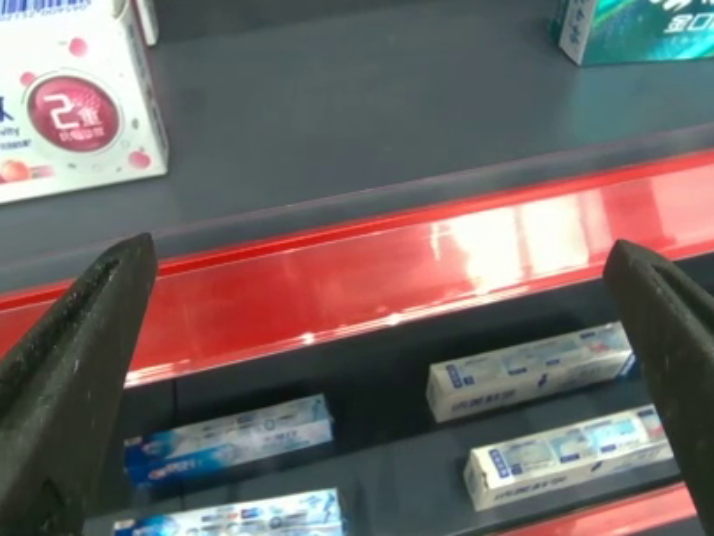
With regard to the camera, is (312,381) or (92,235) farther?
(312,381)

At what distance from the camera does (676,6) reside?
0.252 meters

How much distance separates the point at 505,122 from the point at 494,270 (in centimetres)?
6.5

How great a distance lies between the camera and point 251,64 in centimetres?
27.9

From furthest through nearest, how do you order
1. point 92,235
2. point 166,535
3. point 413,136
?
point 166,535, point 413,136, point 92,235

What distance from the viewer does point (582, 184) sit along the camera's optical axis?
0.217 metres

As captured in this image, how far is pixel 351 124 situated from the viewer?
239 millimetres

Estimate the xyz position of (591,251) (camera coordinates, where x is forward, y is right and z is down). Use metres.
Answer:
(0.225, 0.090, -0.006)

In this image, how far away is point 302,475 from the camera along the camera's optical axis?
1.887ft

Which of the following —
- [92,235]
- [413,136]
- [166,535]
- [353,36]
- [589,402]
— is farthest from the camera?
[589,402]

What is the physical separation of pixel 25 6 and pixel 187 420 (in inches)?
20.01

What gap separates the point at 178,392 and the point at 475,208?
51.3cm

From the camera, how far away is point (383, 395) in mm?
635

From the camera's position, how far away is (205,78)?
270 millimetres

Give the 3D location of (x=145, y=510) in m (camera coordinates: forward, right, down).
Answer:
(0.556, -0.212, 0.243)

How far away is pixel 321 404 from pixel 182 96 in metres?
0.406

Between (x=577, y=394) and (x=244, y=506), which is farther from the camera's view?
(x=577, y=394)

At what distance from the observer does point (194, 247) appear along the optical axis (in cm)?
19.4

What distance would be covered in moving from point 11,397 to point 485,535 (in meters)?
0.539

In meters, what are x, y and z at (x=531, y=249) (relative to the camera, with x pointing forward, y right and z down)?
(0.219, 0.066, -0.007)

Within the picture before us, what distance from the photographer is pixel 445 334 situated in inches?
27.04

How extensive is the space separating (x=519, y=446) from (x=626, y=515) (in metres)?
0.128

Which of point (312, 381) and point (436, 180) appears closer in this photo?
point (436, 180)
